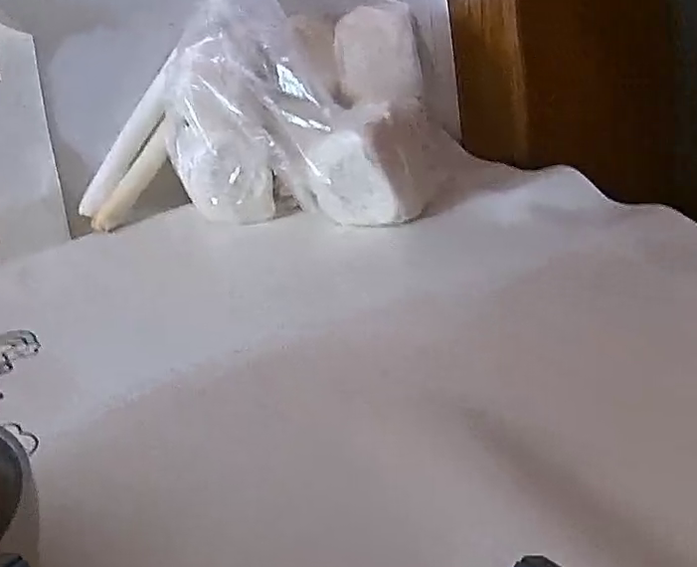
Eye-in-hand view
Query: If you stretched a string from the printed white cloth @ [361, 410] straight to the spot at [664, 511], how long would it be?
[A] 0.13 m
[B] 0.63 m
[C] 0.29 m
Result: [A] 0.13 m
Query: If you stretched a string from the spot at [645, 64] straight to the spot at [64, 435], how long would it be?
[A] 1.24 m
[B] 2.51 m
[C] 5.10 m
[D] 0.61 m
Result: [D] 0.61 m
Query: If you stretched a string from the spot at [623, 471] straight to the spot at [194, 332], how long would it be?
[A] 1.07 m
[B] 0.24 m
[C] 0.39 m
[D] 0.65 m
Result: [B] 0.24 m
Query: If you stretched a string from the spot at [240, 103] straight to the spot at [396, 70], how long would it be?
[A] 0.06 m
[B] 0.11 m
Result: [B] 0.11 m
